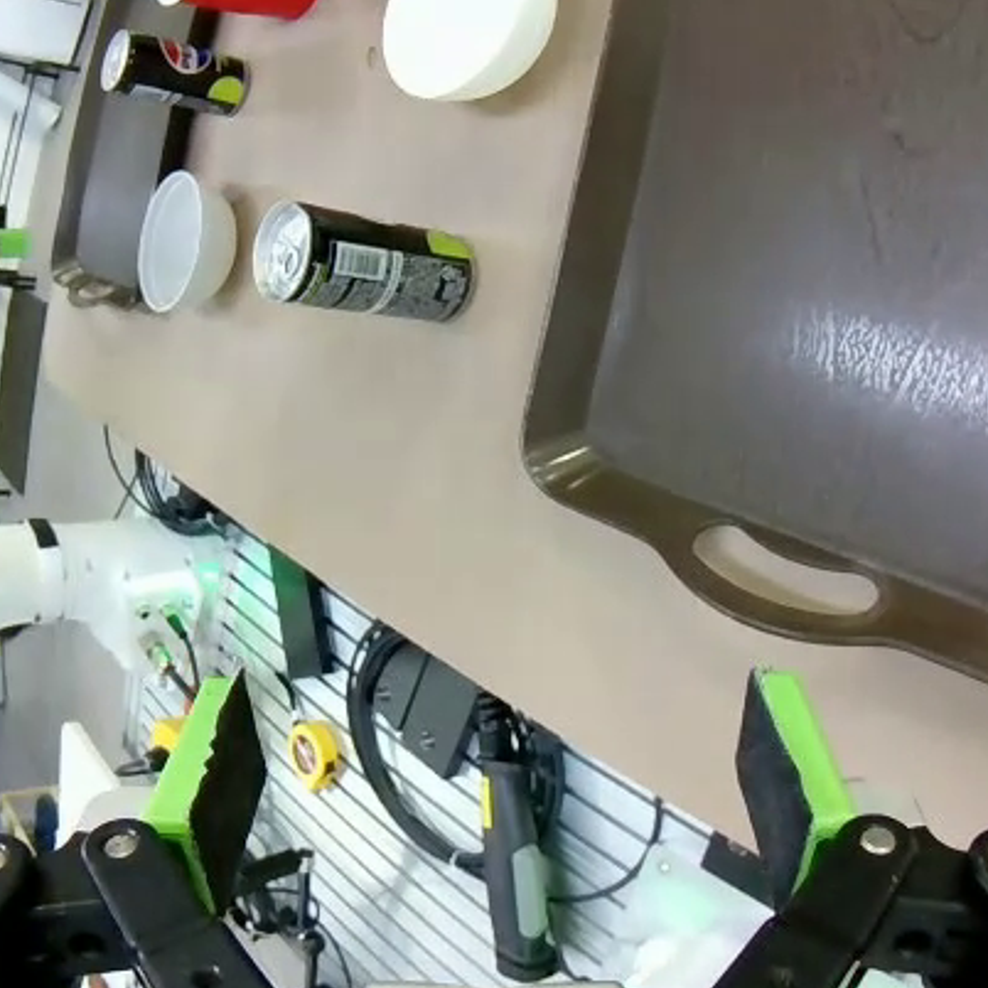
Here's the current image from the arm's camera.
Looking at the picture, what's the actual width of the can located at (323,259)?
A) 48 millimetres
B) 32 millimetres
A
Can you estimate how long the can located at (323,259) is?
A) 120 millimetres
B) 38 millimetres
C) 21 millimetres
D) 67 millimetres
A
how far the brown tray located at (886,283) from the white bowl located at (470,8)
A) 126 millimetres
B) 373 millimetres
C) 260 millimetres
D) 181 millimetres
C
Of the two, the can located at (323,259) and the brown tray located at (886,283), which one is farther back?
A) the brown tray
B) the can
B
